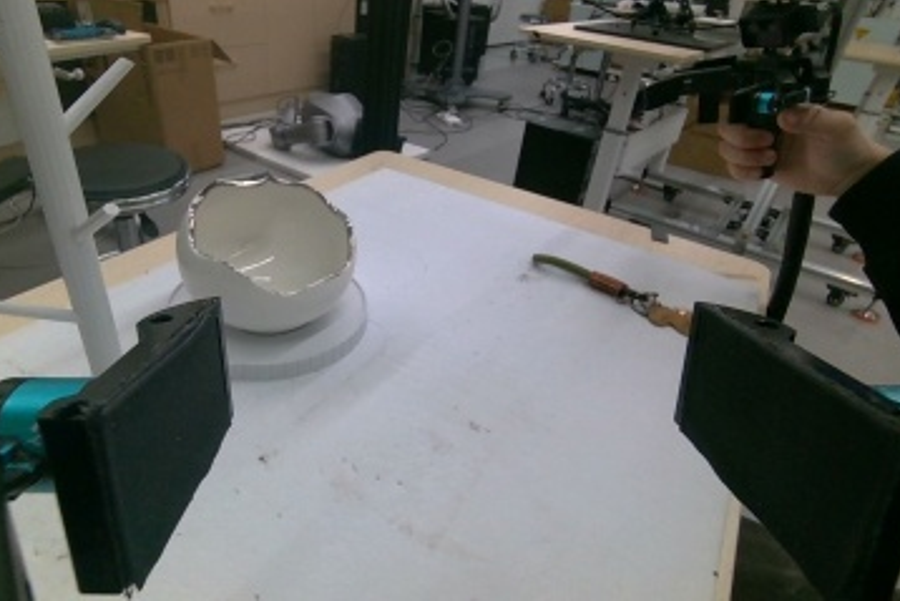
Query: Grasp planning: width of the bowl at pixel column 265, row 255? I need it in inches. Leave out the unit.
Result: 5.2
